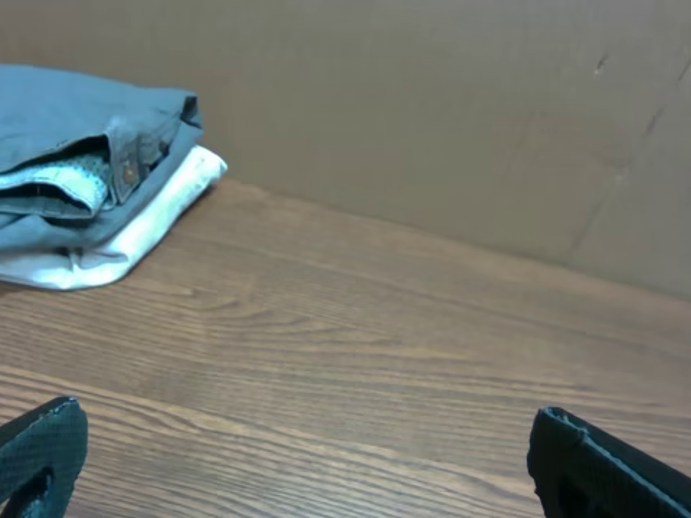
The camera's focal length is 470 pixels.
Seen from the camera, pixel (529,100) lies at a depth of 56.1 centimetres.
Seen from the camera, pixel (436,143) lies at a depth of 58.4 centimetres.
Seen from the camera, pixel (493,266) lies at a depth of 61.1 centimetres.
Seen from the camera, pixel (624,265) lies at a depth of 68.7 centimetres.
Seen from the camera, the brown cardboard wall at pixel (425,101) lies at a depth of 55.7 centimetres.
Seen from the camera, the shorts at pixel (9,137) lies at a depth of 32.1 centimetres.
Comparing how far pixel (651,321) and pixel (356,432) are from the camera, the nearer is pixel (356,432).
